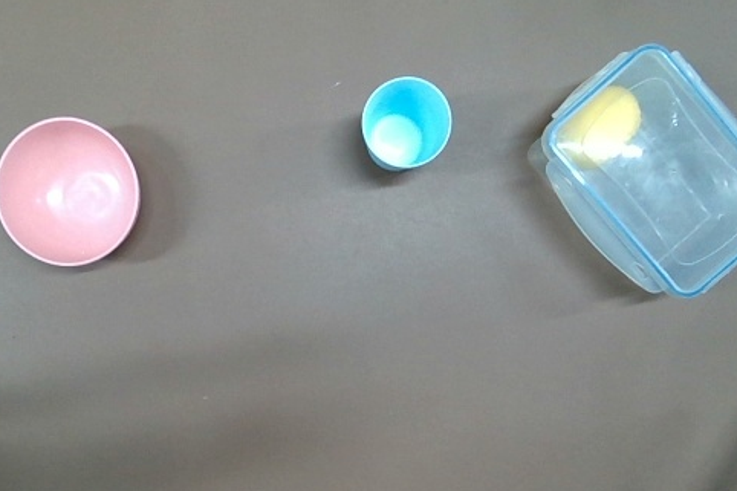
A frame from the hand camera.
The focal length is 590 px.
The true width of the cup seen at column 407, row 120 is 83 mm.
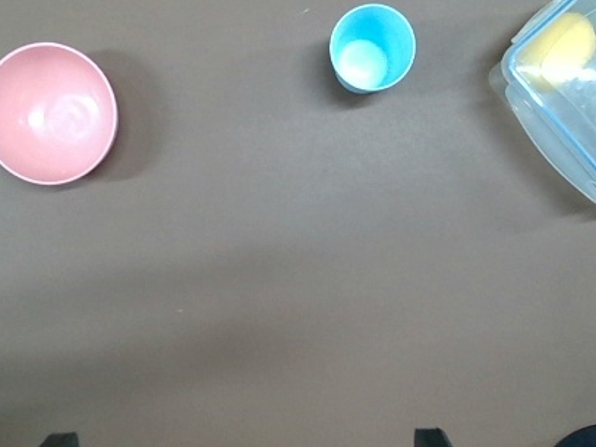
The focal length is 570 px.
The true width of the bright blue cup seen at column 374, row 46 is 82 mm.
